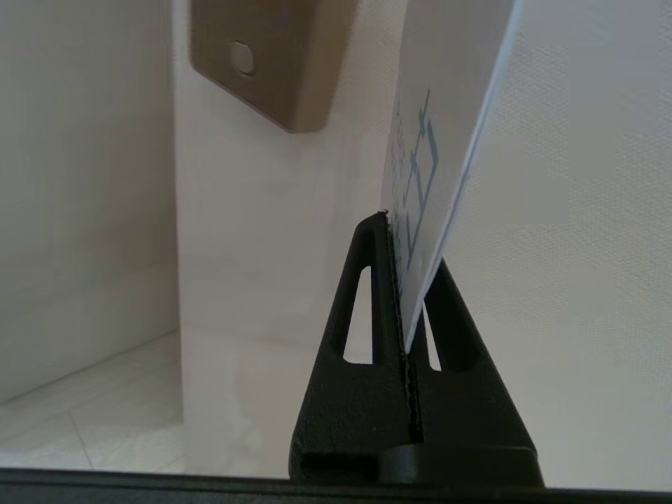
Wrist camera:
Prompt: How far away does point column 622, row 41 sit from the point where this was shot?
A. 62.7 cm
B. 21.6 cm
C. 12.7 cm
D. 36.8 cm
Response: C. 12.7 cm

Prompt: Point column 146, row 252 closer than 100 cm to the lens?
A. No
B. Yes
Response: B. Yes

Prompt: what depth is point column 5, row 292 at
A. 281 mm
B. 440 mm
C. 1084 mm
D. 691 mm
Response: D. 691 mm

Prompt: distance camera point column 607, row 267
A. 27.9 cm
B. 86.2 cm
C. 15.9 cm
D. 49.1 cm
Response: C. 15.9 cm

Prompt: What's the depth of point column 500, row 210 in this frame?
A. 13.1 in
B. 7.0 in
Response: B. 7.0 in

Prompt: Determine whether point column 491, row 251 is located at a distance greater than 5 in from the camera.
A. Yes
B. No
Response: A. Yes

